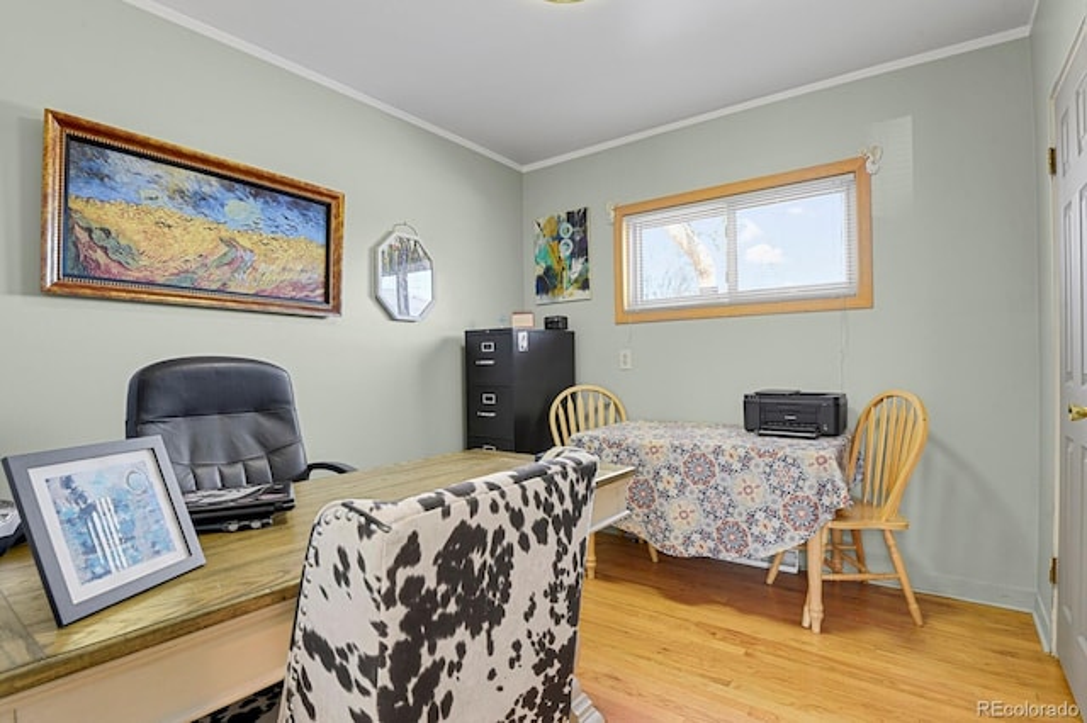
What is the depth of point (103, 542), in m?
0.783
